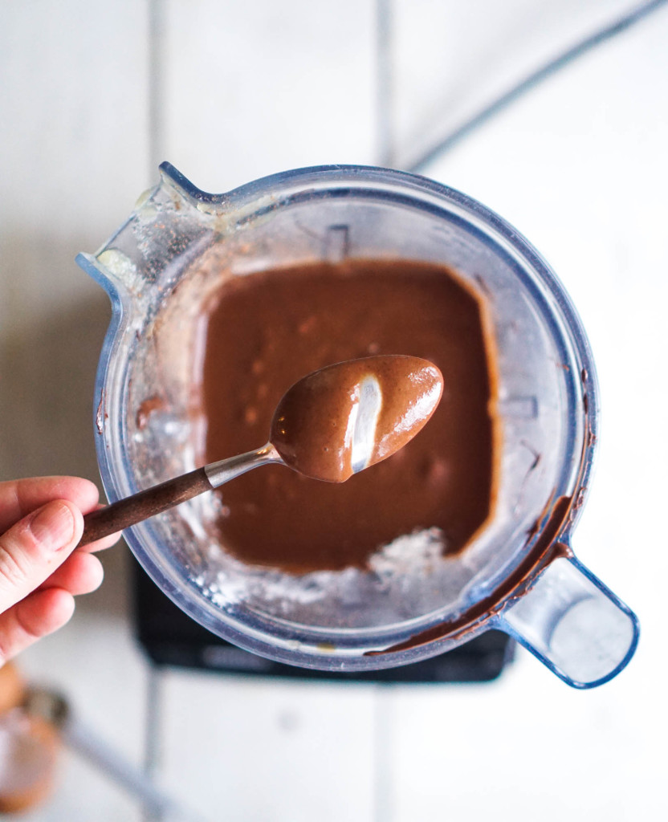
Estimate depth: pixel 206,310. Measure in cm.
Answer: about 38 centimeters
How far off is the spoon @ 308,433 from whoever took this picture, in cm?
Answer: about 34 centimeters
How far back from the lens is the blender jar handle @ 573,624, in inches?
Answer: about 13 inches
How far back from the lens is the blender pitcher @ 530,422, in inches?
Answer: about 15 inches
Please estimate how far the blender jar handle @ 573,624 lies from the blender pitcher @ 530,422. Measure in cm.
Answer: about 7 centimeters
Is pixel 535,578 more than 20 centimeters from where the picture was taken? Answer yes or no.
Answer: yes
